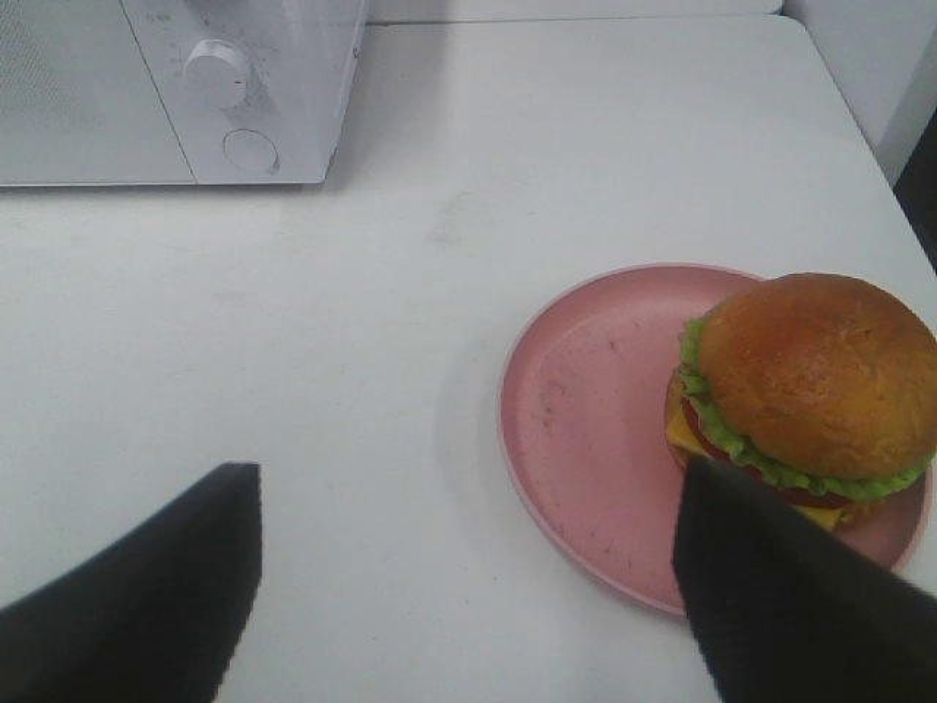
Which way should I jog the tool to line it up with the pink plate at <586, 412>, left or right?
Right
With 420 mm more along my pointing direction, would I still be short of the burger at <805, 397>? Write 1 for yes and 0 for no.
0
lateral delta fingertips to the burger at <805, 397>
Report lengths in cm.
Right by 14.7 cm
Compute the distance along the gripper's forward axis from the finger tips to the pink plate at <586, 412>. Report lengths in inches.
10.1 in
